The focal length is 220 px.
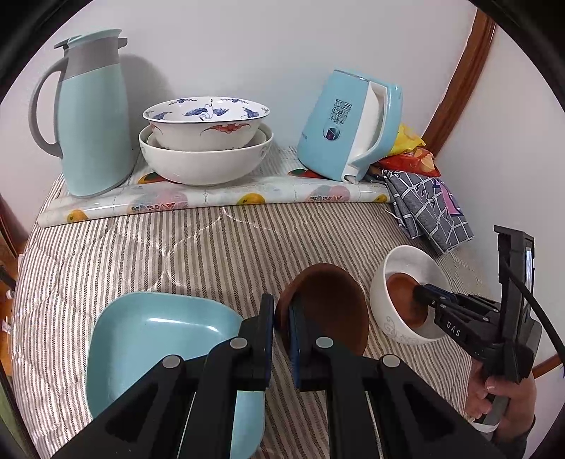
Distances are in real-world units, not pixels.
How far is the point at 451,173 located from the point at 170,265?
778mm

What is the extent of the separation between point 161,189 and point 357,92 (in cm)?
32.3

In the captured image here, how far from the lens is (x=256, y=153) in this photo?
24.4 centimetres

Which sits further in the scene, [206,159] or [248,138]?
[248,138]

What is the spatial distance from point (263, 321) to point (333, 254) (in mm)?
204

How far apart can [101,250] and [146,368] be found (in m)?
0.15

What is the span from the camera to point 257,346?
0.249ft

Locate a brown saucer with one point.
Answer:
[328, 304]

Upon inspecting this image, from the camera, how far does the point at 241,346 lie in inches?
2.91

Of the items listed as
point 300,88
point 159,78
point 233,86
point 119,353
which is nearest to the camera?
point 119,353

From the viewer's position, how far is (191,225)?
248mm

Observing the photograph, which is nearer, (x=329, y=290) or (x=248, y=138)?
(x=329, y=290)

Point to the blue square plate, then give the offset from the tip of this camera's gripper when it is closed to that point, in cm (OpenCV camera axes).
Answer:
[148, 339], offset (-11.3, 4.7, 2.1)

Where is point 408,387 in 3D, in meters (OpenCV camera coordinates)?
(0.043, 0.047, 0.051)

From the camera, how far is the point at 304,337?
0.266ft

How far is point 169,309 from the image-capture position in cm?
15.9

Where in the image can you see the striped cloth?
(177, 254)

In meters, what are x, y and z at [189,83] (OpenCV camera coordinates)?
(-0.153, -0.276, 0.269)

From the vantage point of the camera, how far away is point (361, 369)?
0.07 meters

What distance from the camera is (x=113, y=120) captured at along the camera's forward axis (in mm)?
187
